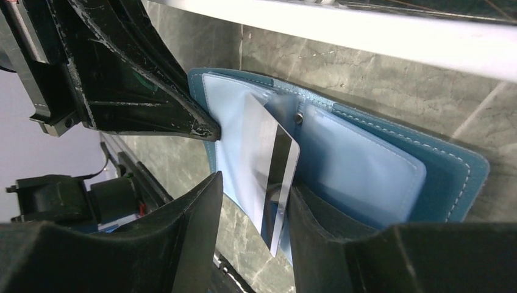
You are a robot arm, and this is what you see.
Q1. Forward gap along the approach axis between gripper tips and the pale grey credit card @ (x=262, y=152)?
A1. 0.3 inches

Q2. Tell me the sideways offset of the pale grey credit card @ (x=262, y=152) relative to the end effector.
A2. Right 0.2 inches

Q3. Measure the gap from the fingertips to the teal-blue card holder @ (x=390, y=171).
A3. 2.9 inches

